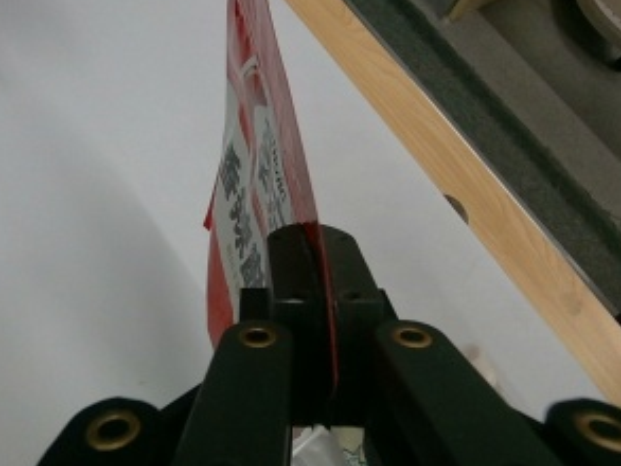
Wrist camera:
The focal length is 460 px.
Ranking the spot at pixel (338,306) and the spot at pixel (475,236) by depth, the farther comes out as the spot at pixel (475,236).
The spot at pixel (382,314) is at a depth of 81 mm.
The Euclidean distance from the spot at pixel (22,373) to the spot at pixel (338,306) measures 324 mm.
